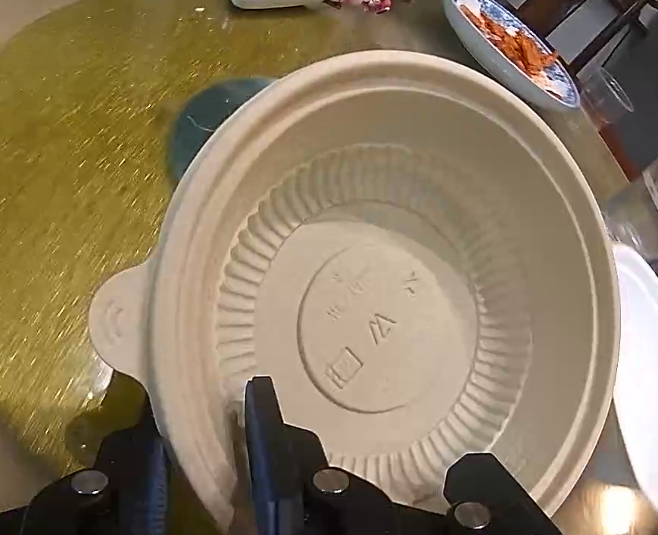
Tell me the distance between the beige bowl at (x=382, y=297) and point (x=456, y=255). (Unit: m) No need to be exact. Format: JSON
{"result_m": 0.04}
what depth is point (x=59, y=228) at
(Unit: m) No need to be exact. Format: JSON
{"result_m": 0.15}
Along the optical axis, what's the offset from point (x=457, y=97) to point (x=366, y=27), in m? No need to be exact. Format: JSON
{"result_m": 0.19}
